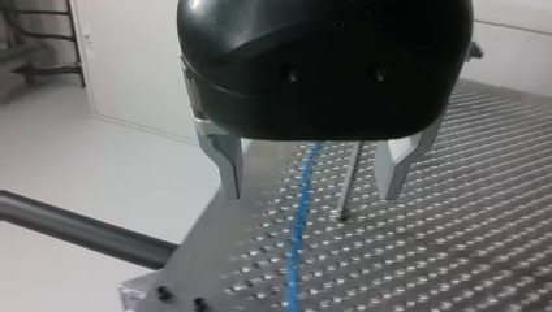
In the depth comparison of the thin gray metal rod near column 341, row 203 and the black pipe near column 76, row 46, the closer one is the thin gray metal rod.
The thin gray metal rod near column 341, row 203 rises 86 mm from the table.
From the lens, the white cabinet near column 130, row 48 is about 1534 mm away.
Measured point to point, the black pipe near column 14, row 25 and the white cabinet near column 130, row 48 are 667 mm apart.
